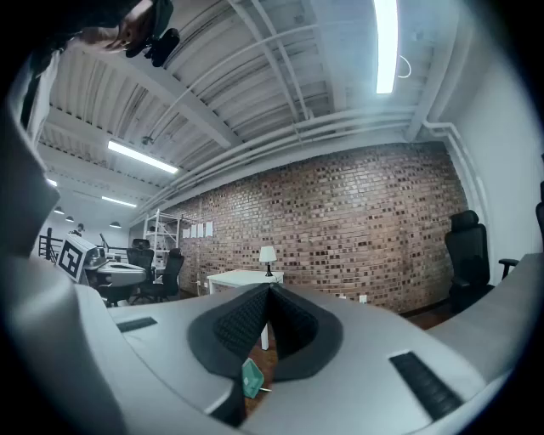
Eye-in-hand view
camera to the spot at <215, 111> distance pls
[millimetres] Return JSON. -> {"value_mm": 1406}
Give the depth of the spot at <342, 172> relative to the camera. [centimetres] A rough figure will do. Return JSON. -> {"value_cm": 156}
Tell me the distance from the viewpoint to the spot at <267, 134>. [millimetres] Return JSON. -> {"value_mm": 1522}
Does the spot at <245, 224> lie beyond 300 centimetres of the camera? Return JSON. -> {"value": false}
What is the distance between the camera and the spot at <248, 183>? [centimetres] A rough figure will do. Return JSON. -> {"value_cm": 215}
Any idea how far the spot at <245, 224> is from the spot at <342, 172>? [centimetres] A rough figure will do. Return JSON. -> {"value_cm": 162}
